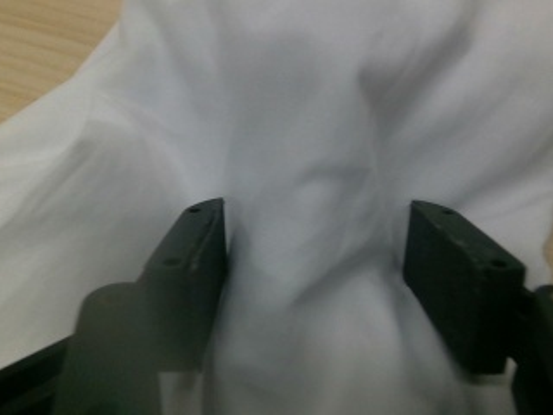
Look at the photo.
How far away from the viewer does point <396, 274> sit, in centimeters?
roughly 9.5 centimeters
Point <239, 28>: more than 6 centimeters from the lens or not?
yes
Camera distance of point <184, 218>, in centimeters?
roughly 8.7 centimeters
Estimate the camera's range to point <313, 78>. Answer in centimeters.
roughly 10.2 centimeters
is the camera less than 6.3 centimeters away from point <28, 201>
no
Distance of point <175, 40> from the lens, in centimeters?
roughly 11.7 centimeters
